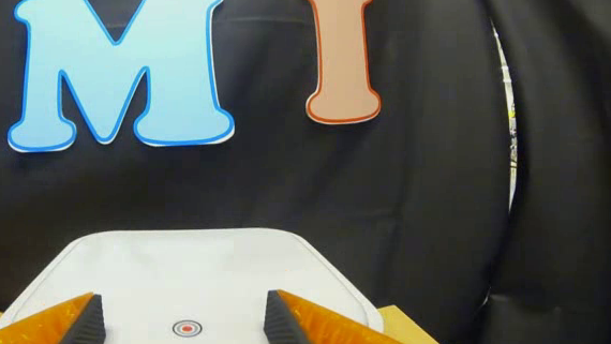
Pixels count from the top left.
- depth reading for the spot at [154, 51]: 0.44 m
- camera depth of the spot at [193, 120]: 0.47 m
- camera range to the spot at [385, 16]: 0.59 m
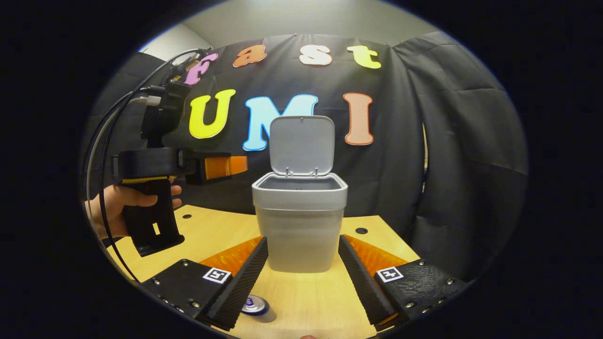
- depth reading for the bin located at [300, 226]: 0.28 m
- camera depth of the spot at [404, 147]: 0.62 m
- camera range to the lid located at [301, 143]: 0.43 m
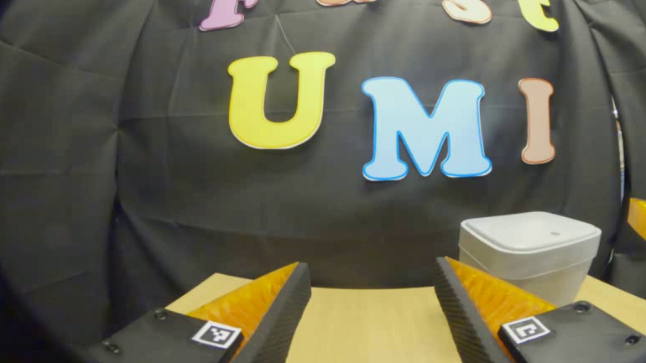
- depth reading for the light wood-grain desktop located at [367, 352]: 0.47 m
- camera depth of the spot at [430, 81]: 0.75 m
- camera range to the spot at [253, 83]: 0.80 m
